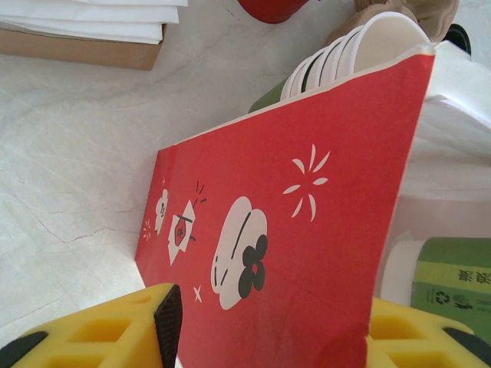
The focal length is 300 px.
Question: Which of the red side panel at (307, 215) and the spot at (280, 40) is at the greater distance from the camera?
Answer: spot at (280, 40)

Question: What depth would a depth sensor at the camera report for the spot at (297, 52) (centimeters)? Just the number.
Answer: 36.2

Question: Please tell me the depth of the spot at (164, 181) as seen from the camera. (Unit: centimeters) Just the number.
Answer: 23.7

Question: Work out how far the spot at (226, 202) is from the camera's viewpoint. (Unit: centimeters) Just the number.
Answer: 12.4

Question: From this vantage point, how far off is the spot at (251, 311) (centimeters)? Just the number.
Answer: 9.0

